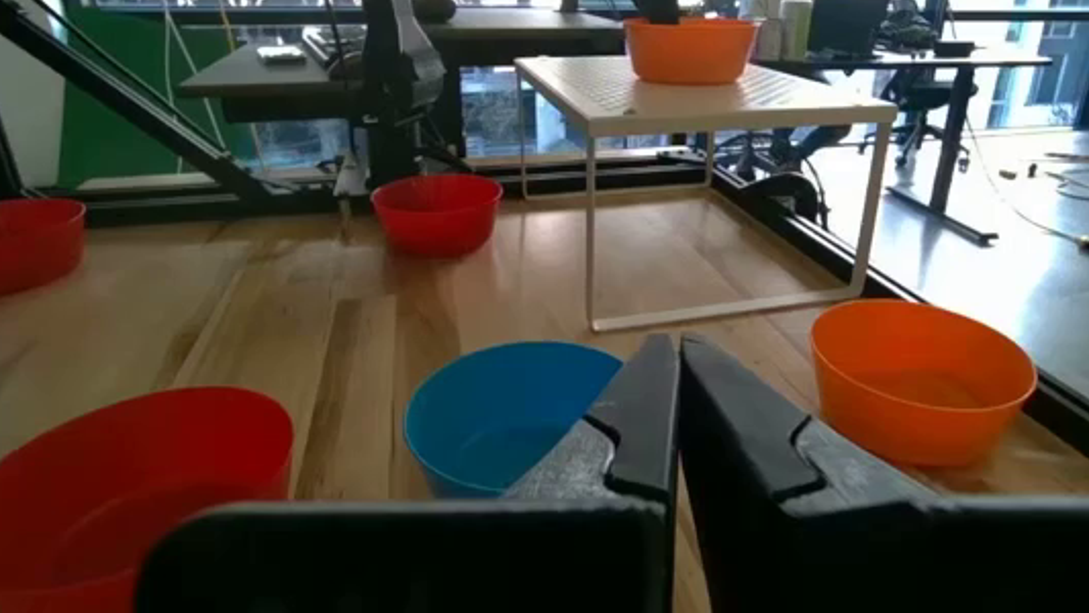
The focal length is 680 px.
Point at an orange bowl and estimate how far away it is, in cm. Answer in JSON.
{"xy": [918, 374], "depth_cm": 42.1}
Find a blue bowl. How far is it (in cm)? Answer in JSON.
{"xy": [509, 413], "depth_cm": 37.5}
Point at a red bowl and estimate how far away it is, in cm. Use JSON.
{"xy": [123, 483], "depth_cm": 31.8}
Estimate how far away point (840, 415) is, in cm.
37.0
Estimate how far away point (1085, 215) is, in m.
3.003
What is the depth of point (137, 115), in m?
0.634
